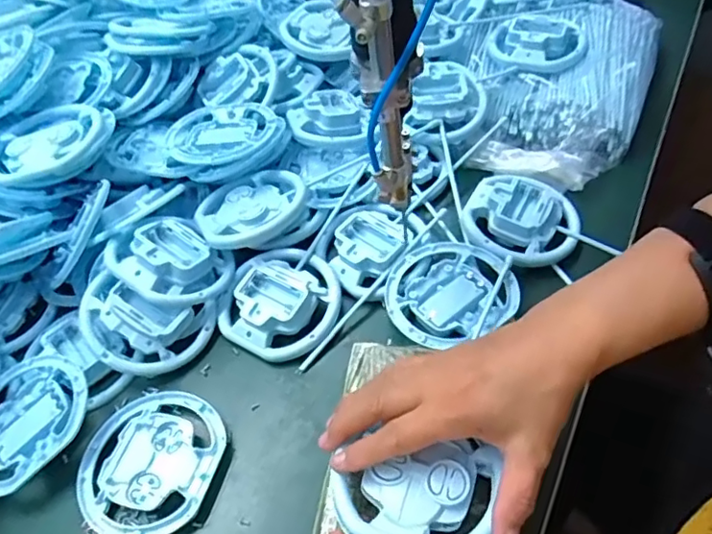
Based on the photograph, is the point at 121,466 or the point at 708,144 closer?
the point at 121,466

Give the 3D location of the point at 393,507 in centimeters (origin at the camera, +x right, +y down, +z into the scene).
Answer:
(2.2, 14.1, 32.9)

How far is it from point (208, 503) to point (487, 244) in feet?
0.976

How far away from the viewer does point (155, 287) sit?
0.462 metres

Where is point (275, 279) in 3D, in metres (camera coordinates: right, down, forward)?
(-0.067, 0.010, 0.470)

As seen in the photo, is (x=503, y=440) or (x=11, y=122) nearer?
(x=503, y=440)

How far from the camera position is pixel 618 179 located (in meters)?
0.565

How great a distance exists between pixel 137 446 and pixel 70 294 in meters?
0.173

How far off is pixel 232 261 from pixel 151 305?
0.078 m

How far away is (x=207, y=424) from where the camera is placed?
42.1 centimetres

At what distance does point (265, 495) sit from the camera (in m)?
0.390

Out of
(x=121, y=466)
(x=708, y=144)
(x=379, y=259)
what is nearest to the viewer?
(x=121, y=466)

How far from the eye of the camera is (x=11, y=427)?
16.69 inches

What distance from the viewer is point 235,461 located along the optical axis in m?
0.408

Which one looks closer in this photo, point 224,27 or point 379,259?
point 379,259

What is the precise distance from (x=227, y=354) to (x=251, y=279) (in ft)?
0.217

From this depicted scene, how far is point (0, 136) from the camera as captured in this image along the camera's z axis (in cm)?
50.0

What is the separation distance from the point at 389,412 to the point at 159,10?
0.497m

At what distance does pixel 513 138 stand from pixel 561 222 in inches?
5.45

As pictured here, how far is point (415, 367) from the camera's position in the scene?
1.160ft

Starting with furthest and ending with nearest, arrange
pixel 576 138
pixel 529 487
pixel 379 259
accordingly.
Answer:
pixel 576 138
pixel 379 259
pixel 529 487

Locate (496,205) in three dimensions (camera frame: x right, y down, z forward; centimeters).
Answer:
(12.4, -5.5, 49.4)

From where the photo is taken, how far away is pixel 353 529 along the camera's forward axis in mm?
323
